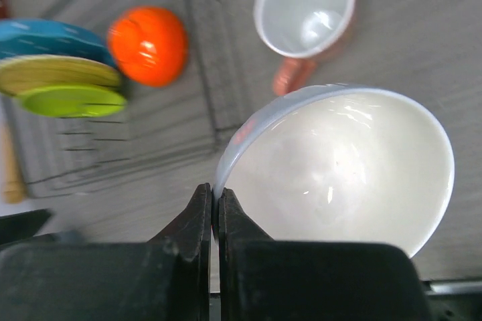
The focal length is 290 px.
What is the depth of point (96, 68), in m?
0.400
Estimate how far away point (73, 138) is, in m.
0.581
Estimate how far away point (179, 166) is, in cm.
45.8
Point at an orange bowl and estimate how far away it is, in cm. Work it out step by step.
Pixel: (148, 43)
Edge pixels: (123, 72), (177, 18)
Size in the image = √((177 - 123)² + (72 - 18)²) = 76 px
Physical size ≈ 10.4 cm
Distance from the camera = focal length · physical size / size in the image = 290 · 10.4 / 76 = 39.7 cm
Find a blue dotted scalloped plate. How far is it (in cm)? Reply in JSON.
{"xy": [8, 38], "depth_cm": 33.7}
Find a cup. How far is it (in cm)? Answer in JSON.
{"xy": [304, 27], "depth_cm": 33.2}
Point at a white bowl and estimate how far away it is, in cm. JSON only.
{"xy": [337, 164], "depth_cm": 17.6}
